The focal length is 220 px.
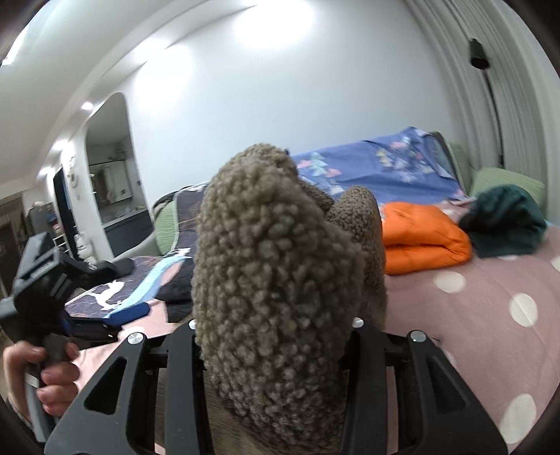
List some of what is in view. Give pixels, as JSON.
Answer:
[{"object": "pink polka-dot bedspread", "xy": [490, 308]}]

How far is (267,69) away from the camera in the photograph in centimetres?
124.3

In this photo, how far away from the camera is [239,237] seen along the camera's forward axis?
65 millimetres

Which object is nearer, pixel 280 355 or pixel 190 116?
pixel 280 355

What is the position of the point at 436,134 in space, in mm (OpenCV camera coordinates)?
(1000, -628, 1004)

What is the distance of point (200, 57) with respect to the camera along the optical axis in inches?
51.59

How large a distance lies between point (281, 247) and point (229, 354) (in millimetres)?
41

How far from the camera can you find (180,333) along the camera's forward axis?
2.93 inches

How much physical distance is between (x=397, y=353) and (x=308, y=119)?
146.4 cm

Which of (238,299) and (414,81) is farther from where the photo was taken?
(414,81)

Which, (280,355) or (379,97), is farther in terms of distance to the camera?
(379,97)

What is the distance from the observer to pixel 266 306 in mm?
62

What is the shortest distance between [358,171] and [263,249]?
1.236 meters

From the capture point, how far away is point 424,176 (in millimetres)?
1029

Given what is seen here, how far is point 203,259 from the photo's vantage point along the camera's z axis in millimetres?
71

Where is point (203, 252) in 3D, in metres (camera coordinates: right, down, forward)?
(-0.027, 0.007, 0.072)

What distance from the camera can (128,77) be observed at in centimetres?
150.4

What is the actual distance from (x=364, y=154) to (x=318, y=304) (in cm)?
128.8
